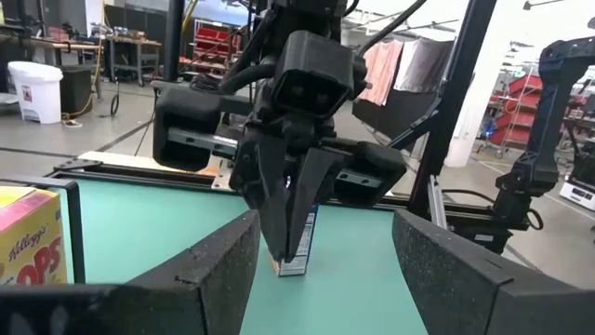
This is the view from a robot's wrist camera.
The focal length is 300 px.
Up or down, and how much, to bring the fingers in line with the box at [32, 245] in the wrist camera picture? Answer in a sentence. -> You need 2.2 inches down.
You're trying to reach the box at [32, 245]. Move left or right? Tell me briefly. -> Left, that's it.
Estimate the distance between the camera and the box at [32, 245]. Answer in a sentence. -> It's about 7.6 inches away.
